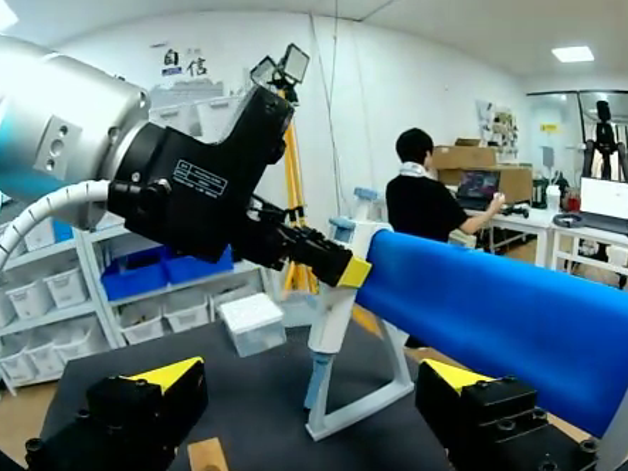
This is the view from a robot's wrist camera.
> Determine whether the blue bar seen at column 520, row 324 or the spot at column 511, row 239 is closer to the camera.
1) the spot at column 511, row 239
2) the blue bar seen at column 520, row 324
2
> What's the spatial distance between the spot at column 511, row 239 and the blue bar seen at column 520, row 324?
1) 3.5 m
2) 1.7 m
1
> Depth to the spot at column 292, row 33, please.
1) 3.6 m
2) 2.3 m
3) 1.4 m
2
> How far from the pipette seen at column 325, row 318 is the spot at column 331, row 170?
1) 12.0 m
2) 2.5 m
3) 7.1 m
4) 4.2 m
2
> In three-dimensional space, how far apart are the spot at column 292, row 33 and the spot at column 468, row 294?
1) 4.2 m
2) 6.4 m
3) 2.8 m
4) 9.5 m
3
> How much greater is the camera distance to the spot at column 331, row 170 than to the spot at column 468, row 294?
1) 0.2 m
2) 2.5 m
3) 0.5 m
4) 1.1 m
2
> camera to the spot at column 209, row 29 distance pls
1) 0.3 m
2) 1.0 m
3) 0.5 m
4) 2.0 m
4
